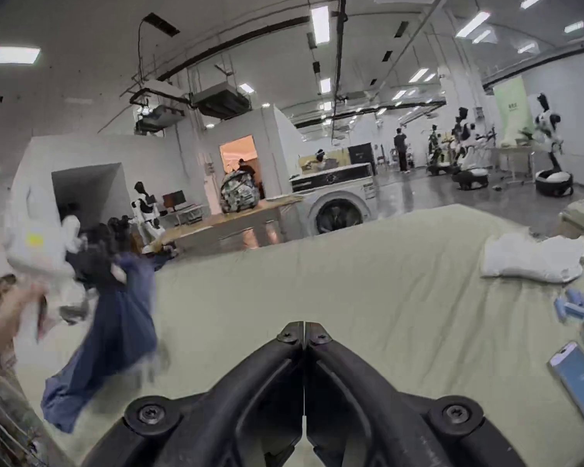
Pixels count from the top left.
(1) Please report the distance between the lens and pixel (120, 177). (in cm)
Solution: 402.9 centimetres
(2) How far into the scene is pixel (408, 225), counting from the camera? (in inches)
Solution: 33.8 inches
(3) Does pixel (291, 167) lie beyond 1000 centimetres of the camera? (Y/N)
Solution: N
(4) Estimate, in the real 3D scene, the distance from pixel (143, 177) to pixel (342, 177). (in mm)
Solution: 5191 millimetres
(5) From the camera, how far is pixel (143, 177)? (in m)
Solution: 4.556 metres
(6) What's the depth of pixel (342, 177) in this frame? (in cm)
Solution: 143.3 centimetres
